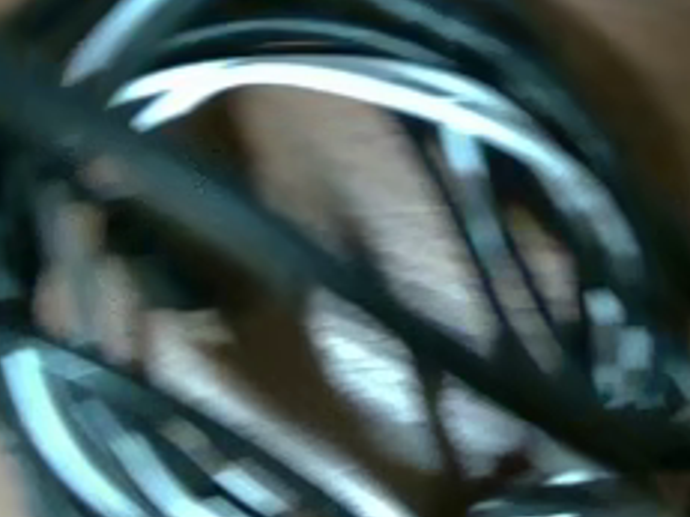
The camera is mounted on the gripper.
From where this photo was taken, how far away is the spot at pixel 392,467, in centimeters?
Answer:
17.9
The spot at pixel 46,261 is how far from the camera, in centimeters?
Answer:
17.2
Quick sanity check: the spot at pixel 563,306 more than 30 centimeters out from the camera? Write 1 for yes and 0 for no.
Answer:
0
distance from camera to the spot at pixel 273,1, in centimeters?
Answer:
16.3
